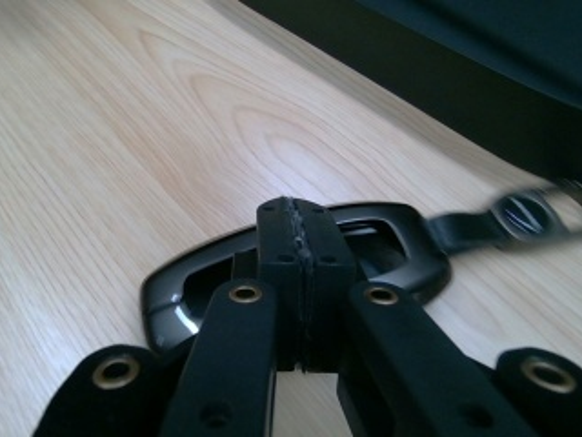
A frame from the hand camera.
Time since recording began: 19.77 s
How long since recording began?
19.77 s
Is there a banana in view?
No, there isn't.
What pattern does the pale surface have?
Wood grain.
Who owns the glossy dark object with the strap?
Can't tell from the photo.
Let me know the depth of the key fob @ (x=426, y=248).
4.0 inches
